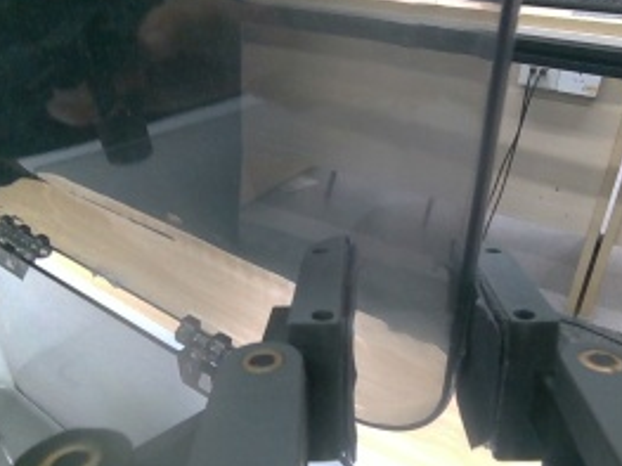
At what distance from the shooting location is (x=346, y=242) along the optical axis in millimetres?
96

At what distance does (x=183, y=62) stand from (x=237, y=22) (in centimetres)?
2.7

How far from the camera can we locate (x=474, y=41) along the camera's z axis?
0.244 ft

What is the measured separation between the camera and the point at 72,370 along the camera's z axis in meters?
0.20

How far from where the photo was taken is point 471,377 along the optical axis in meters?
0.08

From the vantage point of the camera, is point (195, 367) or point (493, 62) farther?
point (195, 367)

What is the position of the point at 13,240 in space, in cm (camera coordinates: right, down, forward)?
(-10.8, 0.3, 19.8)

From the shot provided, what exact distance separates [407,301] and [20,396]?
23.7 cm

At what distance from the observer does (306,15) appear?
0.302 feet

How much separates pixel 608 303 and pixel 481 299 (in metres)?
1.50

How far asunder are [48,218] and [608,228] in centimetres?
126.6

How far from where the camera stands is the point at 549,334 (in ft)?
0.23

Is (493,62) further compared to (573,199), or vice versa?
(573,199)

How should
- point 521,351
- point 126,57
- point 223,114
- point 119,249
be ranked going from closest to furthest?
point 521,351, point 223,114, point 126,57, point 119,249

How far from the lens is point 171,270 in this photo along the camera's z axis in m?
0.16

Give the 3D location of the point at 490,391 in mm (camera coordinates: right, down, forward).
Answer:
(28, 24, 76)

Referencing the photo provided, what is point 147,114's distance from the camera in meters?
0.15

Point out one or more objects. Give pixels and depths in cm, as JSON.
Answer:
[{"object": "lid", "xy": [355, 202], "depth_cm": 9.5}]
